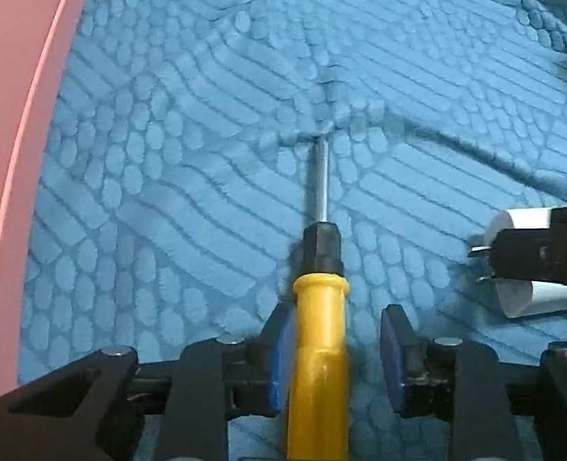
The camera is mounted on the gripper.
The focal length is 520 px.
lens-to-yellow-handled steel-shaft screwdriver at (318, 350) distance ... 15.1cm
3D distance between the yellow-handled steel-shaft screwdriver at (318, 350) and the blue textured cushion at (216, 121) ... 13.1cm
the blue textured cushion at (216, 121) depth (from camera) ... 24.1cm
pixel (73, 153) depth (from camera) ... 22.3cm
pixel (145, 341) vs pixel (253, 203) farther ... pixel (253, 203)
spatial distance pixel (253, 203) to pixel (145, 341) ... 7.3cm
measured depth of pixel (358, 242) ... 21.7cm
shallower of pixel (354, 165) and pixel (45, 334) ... pixel (45, 334)
